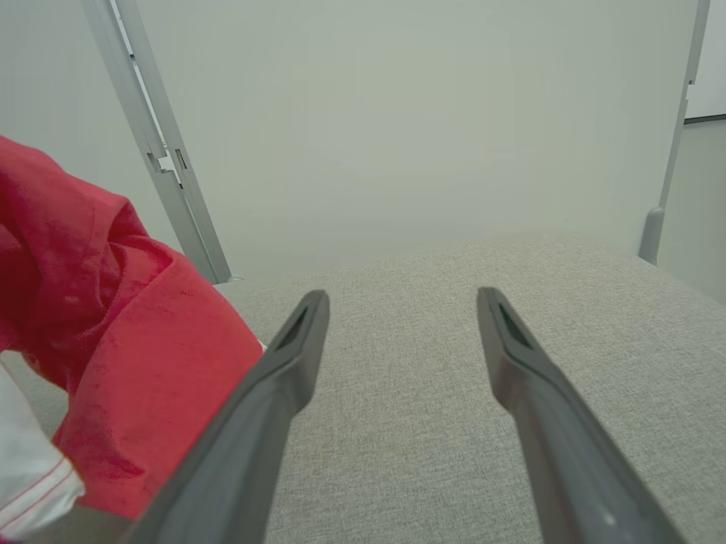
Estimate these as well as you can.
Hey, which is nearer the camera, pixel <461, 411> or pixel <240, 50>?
That's pixel <461, 411>.
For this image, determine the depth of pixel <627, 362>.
It's 25.9 centimeters away.
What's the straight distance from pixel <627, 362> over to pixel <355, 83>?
They're about 58.8 centimeters apart.
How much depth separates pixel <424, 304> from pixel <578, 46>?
Roughly 27.6 centimeters farther from the camera.
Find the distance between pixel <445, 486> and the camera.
Estimated at 20.4 centimeters.
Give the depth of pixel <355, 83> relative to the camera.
64.6 centimeters.
